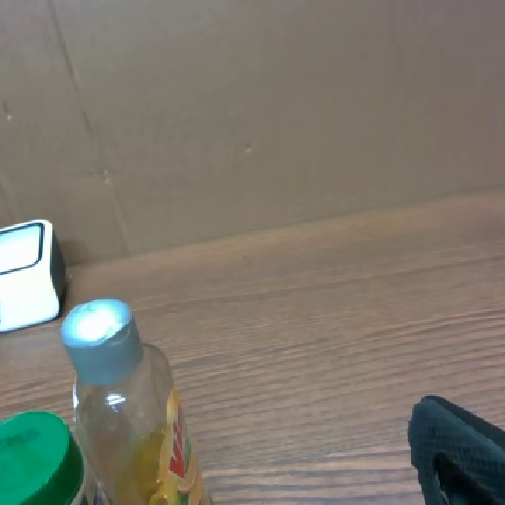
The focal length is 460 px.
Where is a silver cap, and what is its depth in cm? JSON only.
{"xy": [100, 331], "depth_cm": 18.4}
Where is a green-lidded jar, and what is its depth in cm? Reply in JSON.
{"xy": [18, 467], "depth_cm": 23.3}
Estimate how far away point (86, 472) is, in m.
0.246
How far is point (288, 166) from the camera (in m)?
0.591
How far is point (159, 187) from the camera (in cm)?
61.6
